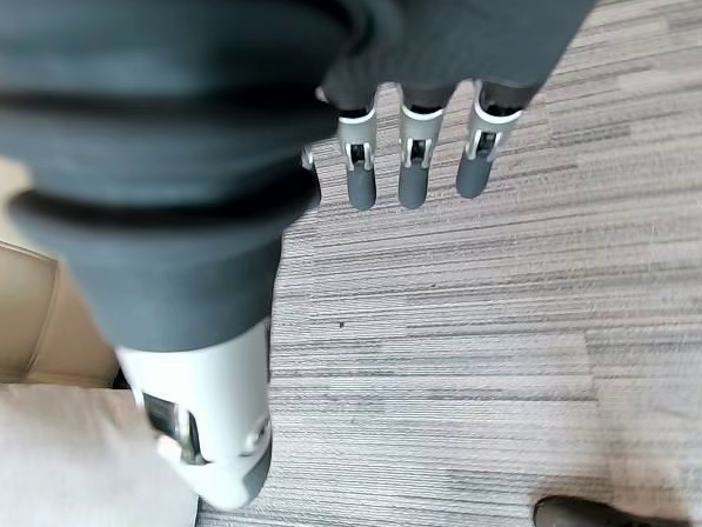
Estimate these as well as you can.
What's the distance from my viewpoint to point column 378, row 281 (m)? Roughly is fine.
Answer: The camera is 0.68 meters from point column 378, row 281.
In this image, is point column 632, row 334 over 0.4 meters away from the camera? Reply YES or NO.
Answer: YES.
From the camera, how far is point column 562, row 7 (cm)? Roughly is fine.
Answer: Roughly 7 centimeters from the viewpoint.
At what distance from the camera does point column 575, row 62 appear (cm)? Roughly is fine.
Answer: 69 centimeters or so.
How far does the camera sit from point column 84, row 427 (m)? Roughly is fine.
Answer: 0.49 meters.
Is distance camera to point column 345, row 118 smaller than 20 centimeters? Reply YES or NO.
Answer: YES.
